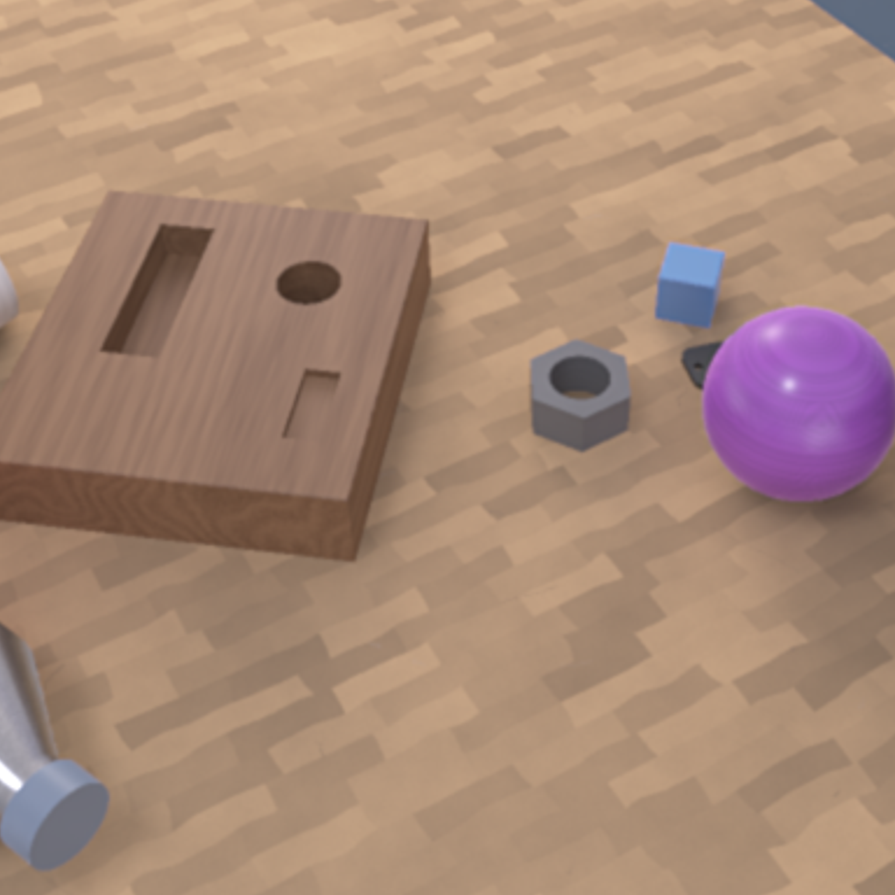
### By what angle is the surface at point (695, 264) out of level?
Approximately 0°.

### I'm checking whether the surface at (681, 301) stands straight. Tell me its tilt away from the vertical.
Approximately 0°.

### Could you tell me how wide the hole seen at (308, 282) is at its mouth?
Approximately 0.03 m.

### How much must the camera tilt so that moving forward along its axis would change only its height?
Approximately 42°.

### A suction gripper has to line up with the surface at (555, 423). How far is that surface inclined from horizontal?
Approximately 89°.

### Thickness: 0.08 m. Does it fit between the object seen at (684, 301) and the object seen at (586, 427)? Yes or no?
No.

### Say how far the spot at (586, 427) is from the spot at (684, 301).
Approximately 0.09 m.

